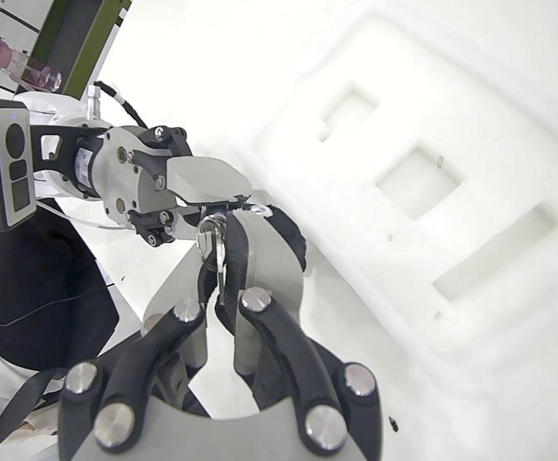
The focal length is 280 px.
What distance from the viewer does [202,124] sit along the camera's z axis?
0.380 m

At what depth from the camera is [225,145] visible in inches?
14.39

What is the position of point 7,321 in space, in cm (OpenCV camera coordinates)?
(-60.5, 20.5, 51.4)

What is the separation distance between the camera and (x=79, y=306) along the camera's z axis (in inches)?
24.98

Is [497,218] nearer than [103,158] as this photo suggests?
No

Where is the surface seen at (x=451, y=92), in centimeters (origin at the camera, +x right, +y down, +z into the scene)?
(14.6, -11.7, 25.6)

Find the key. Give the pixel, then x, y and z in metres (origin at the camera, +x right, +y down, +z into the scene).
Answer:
(211, 243), at (-0.028, 0.006, 0.110)

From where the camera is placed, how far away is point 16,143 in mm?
123

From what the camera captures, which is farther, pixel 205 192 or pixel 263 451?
pixel 205 192

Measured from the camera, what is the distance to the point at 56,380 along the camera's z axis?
0.566 meters

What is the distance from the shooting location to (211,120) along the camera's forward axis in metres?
0.375

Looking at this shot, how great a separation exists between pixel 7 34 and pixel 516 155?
2001 millimetres

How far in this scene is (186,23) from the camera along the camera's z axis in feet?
1.294

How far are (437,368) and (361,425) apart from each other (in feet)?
0.731

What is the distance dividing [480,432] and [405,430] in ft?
0.209

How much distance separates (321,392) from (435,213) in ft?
0.756

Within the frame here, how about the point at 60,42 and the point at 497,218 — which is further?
the point at 60,42

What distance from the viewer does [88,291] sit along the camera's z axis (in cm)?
63.4
